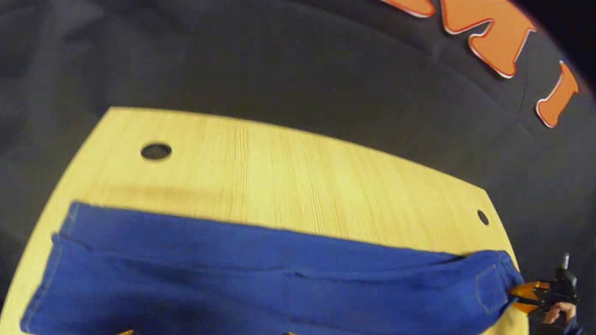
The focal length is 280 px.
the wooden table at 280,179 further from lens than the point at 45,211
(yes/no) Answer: Yes.
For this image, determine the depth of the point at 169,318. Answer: Approximately 23.8 centimeters.
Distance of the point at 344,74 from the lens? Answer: Approximately 51.3 centimeters.
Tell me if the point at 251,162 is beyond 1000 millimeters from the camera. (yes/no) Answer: No.
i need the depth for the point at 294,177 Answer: Approximately 53.0 centimeters.
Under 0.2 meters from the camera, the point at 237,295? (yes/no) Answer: No.
